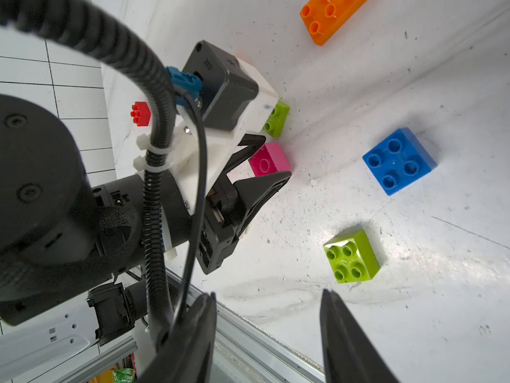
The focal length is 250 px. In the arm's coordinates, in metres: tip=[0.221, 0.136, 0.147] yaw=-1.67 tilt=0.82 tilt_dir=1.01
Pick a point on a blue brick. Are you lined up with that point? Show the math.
Blue brick: at (398, 160)
Spot straight below the gripper: (391, 217)
Offset right in the picture ≈ 0.008 m
Offset up in the picture ≈ 0.043 m
Picture right, in the arm's axes = (cos(yaw), sin(yaw)) = (cos(-1.67), sin(-1.67)) = (-0.099, -0.995)
Picture up, in the arm's axes = (-sin(yaw), cos(yaw)) = (0.995, -0.099)
Move = offset right × picture right + offset up × picture up = 0.008 × (-0.099, -0.995) + 0.043 × (0.995, -0.099) = (0.042, -0.012) m
Target = tip + move = (0.221, 0.136) + (0.042, -0.012) = (0.263, 0.124) m
Length of the move = √(0.042² + (-0.012)²) = 0.044 m
Lined up (within 0.02 m)? 0.044 ≥ 0.02, so no
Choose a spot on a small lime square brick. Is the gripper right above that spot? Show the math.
Small lime square brick: at (348, 249)
Spot straight below the gripper: (391, 217)
Offset right in the picture ≈ -0.024 m
Offset up in the picture ≈ -0.027 m
Picture right, in the arm's axes = (cos(yaw), sin(yaw)) = (cos(-1.67), sin(-1.67)) = (-0.099, -0.995)
Picture up, in the arm's axes = (-sin(yaw), cos(yaw)) = (0.995, -0.099)
Move = offset right × picture right + offset up × picture up = -0.024 × (-0.099, -0.995) + (-0.027) × (0.995, -0.099) = (-0.024, 0.027) m
Target = tip + move = (0.221, 0.136) + (-0.024, 0.027) = (0.197, 0.163) m
Length of the move = √((-0.024)² + 0.027²) = 0.036 m
Lined up (within 0.02 m)? 0.036 ≥ 0.02, so no
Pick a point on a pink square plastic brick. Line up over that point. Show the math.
Pink square plastic brick: at (268, 160)
Spot straight below the gripper: (391, 217)
Offset right in the picture ≈ -0.107 m
Offset up in the picture ≈ 0.034 m
Picture right, in the arm's axes = (cos(yaw), sin(yaw)) = (cos(-1.67), sin(-1.67)) = (-0.099, -0.995)
Picture up, in the arm's axes = (-sin(yaw), cos(yaw)) = (0.995, -0.099)
Move = offset right × picture right + offset up × picture up = -0.107 × (-0.099, -0.995) + 0.034 × (0.995, -0.099) = (0.044, 0.103) m
Target = tip + move = (0.221, 0.136) + (0.044, 0.103) = (0.265, 0.239) m
Length of the move = √(0.044² + 0.103²) = 0.112 m
Lined up before the move (within 0.02 m)? 0.112 ≥ 0.02, so no
